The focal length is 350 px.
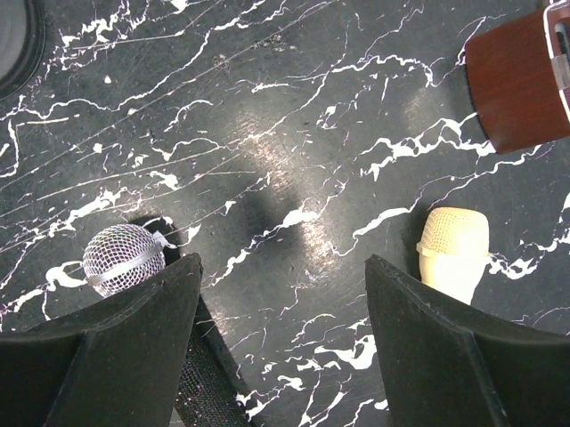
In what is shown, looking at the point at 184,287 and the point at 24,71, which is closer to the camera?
the point at 184,287

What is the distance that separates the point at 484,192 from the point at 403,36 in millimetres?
139

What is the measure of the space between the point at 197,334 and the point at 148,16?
0.770ft

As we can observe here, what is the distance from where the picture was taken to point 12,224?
253 mm

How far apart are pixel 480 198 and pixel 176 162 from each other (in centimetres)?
24.2

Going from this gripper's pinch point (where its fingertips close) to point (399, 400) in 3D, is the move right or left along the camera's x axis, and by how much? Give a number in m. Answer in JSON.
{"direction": "right", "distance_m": 0.036}

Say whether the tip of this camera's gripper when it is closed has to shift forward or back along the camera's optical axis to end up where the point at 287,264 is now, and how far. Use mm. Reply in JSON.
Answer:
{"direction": "forward", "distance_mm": 125}

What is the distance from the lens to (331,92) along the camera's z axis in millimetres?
262

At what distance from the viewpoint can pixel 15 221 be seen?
0.253m

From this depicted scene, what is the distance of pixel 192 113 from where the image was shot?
0.255 metres

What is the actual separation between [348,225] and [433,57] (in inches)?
5.69

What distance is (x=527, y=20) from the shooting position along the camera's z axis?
0.215m

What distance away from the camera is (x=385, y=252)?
0.919 ft

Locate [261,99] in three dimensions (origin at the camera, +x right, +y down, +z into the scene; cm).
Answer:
(-1.8, -8.7, 25.8)

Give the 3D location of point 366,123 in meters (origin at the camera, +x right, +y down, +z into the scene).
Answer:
(0.062, -0.072, 0.267)

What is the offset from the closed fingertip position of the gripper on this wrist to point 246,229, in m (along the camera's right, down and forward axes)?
(-0.029, -0.011, 0.119)

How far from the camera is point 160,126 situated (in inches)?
10.00

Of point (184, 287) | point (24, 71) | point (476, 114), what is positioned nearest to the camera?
point (184, 287)

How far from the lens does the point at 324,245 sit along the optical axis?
275mm

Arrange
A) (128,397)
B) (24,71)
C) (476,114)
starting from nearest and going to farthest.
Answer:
(128,397) < (24,71) < (476,114)

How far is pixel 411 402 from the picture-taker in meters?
0.095

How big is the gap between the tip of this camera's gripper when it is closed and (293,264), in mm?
127

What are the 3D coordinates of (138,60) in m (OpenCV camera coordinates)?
(-0.105, -0.112, 0.247)

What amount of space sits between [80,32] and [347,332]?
30.0 cm

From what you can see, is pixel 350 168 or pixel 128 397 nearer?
pixel 128 397

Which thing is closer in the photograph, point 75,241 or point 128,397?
point 128,397

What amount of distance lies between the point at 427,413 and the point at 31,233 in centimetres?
28.2
